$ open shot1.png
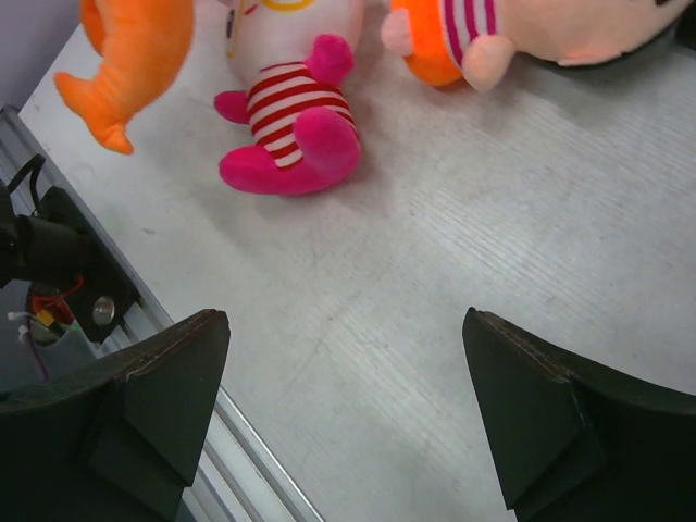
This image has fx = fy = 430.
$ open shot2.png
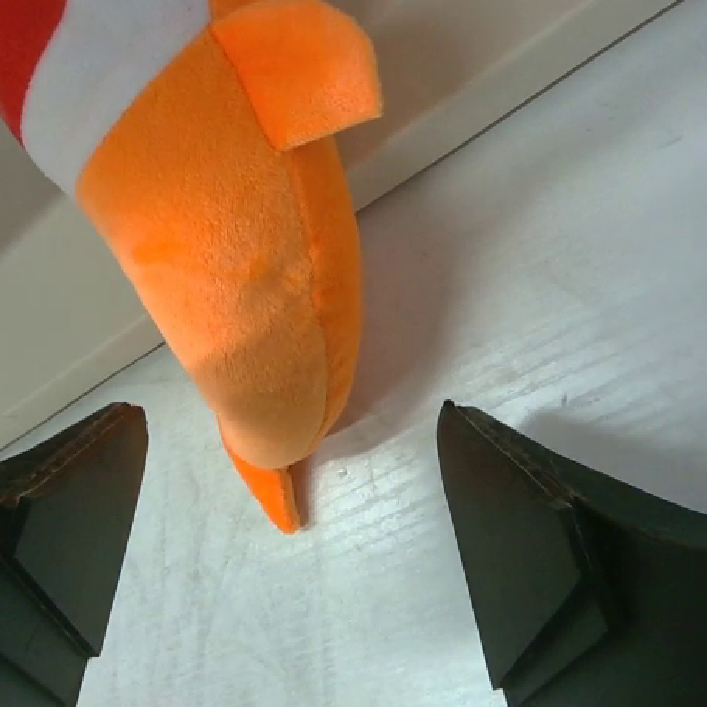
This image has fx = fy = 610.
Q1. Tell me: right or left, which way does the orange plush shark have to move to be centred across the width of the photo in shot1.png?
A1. right

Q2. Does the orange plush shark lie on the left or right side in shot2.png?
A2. left

